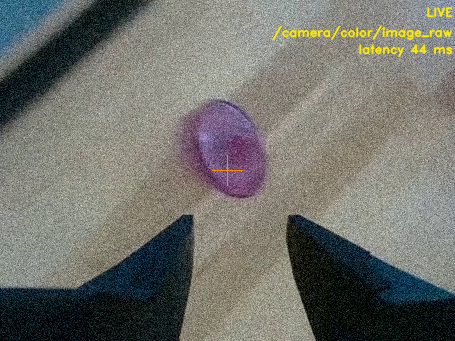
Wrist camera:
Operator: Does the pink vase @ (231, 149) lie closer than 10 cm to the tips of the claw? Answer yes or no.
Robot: Yes.
